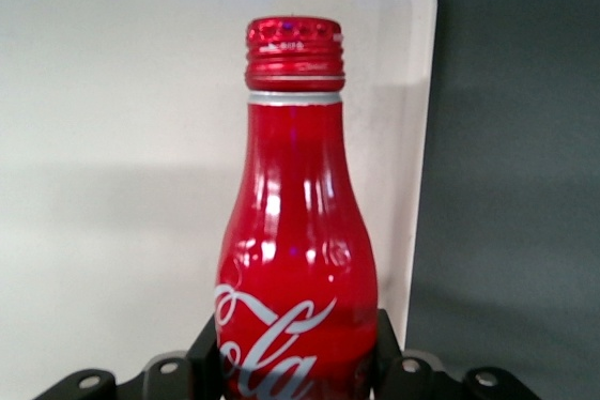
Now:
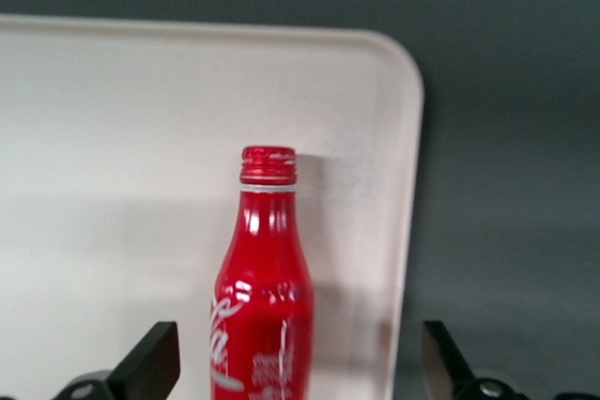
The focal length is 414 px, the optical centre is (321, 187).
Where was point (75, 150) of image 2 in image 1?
[29, 92]
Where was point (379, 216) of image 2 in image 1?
[386, 153]
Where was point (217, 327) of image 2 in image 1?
moved
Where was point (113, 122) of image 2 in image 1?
[70, 56]
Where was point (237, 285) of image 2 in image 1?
moved
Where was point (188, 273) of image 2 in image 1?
[168, 228]
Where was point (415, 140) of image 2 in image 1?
[428, 58]
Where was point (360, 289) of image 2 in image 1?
hidden
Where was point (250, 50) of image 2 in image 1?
out of view
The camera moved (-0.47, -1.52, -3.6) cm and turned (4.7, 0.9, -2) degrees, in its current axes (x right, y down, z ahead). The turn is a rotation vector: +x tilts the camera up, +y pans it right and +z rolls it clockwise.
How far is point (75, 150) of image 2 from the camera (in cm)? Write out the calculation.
Match in image 1: (29, 92)
Lens distortion: small
Corrected for the turn = (29, 92) rotated by (-4.7, -0.9, 2) degrees = (27, 116)
Disparity in x = 27 − 75 = -48 px
Pixels from centre = 27 − 321 = -294 px
Depth = (focal length × move right − pixels from centre × move ahead) ÷ disparity = (414 × (-0.47) − (-294) × (-3.6)) ÷ (-48) = (-194.58 − 1058.4) ÷ (-48) = -1252.98 ÷ (-48) = 26.1 cm
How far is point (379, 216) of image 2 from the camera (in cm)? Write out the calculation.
Match in image 1: (386, 153)
Lens distortion: small
Corrected for the turn = (386, 153) rotated by (-4.7, -0.9, 2) degrees = (380, 189)
Disparity in y = 189 − 216 = -27 px
Pixels from centre = 189 − 187 = 2 px
Depth = (focal length × move down − pixels from centre × move ahead) ÷ disparity = (414 × (-1.52) − 2 × (-3.6)) ÷ (-27) = (-629.28 − (-7.2)) ÷ (-27) = -622.08 ÷ (-27) = 23.0 cm
